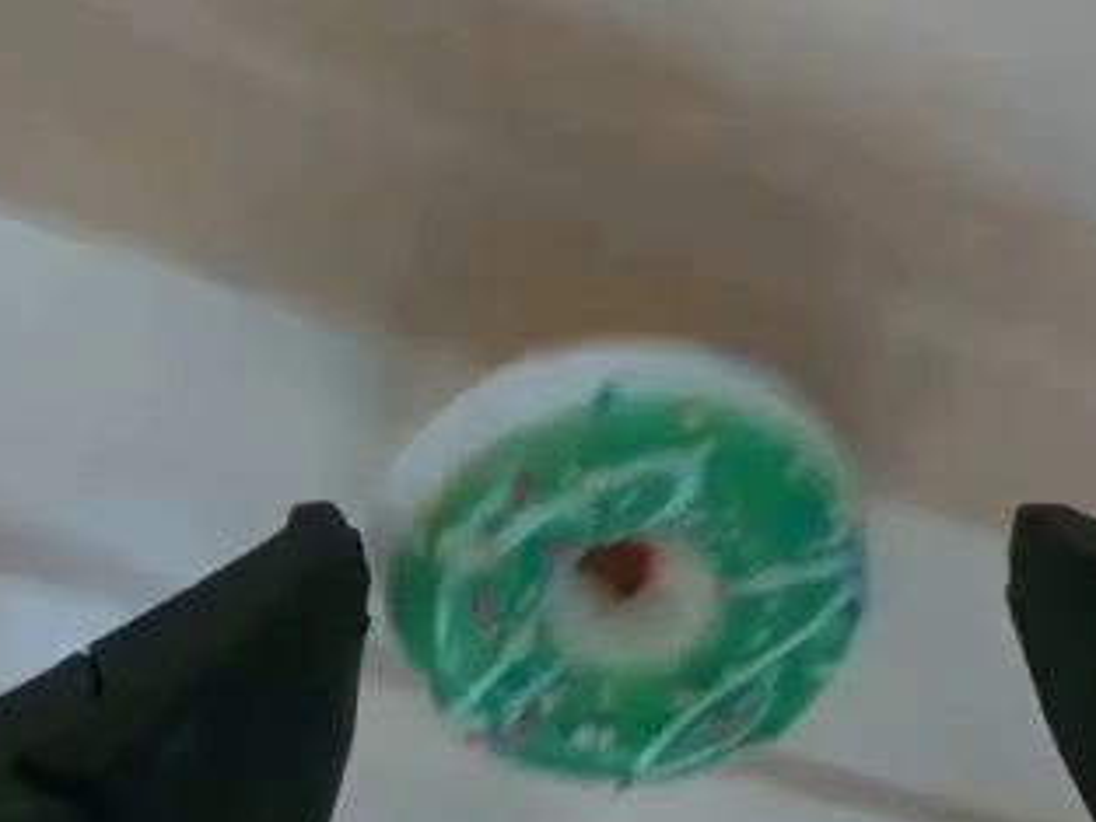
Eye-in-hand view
Determine whether the green donut is narrower than 0.08 m. Yes or no?
Answer: yes
Checking: how far is the green donut from my camera right now? (Unit: m)
Answer: approximately 0.110 m
